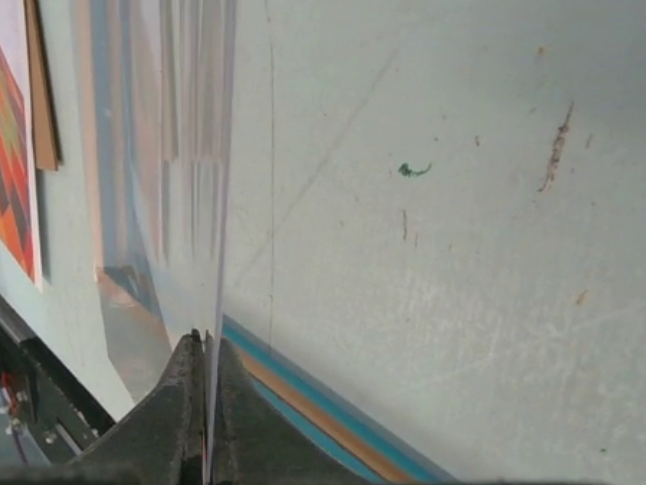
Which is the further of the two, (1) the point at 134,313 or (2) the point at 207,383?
(1) the point at 134,313

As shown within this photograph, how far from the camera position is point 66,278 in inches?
18.00

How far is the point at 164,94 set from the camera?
0.297 meters

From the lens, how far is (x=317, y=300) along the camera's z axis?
25.4 centimetres

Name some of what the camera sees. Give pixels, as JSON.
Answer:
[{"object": "thin clear sheet", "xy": [167, 102]}]

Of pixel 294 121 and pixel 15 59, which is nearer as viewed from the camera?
pixel 294 121

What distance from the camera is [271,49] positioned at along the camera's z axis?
0.791 ft

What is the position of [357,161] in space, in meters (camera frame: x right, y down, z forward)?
(0.011, -0.028, 0.223)

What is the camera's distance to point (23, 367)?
22.69 inches

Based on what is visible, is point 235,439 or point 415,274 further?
point 415,274

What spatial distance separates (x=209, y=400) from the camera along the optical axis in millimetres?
100

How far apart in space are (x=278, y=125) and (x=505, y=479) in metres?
0.149

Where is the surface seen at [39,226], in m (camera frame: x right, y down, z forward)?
(-0.229, -0.014, 0.474)

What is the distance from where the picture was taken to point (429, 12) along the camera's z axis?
192 millimetres

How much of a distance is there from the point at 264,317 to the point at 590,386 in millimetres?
141

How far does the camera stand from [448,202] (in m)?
0.201

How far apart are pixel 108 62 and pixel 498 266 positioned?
24.2 cm

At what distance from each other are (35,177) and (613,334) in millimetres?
401
